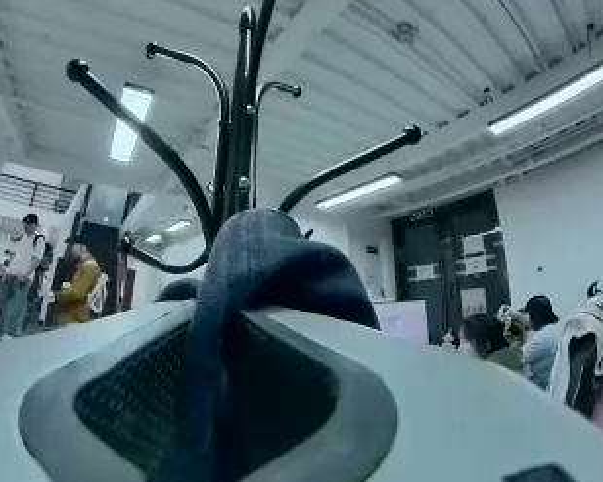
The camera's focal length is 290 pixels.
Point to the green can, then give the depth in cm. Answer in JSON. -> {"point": null, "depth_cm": null}
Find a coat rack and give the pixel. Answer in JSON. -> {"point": [231, 145]}
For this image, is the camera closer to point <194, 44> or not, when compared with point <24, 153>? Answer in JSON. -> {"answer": true}
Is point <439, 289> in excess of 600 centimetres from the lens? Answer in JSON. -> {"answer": false}
